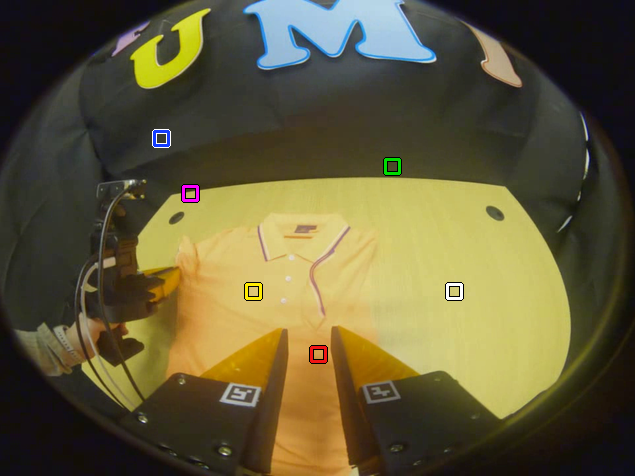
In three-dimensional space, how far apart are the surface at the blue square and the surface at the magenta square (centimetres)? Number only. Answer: 25.2
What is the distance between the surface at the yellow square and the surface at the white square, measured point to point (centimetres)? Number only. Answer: 32.8
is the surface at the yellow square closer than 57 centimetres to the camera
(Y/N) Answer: Y.
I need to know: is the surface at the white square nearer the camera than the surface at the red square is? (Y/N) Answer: N.
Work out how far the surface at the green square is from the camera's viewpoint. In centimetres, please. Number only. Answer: 51.2
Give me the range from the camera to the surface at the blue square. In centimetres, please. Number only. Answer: 44.6
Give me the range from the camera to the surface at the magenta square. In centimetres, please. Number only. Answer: 62.7
